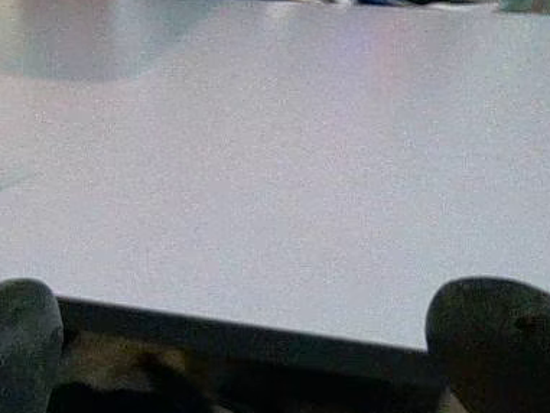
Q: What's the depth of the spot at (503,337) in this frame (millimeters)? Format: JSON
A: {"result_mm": 83}
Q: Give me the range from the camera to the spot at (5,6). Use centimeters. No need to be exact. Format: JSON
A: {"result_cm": 73}
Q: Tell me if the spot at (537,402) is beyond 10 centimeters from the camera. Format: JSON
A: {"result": false}
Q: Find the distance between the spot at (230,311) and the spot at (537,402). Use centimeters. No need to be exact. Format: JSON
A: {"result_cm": 14}
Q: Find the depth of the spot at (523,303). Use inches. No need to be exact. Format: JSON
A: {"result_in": 3}
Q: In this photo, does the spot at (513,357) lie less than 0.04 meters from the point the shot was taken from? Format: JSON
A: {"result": false}
